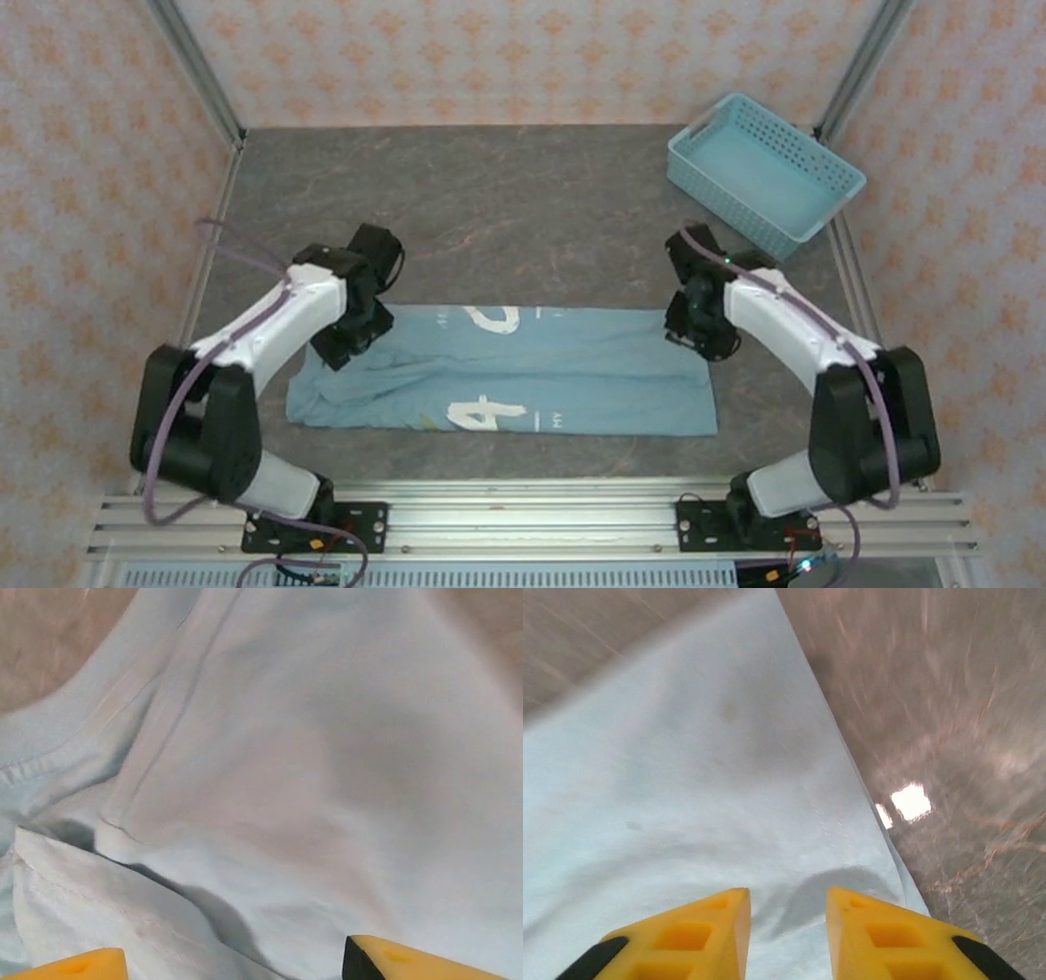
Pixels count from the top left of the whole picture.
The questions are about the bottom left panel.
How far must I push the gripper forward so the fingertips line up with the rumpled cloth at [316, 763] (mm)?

69 millimetres.

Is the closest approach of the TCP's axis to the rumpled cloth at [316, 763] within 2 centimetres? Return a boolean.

False

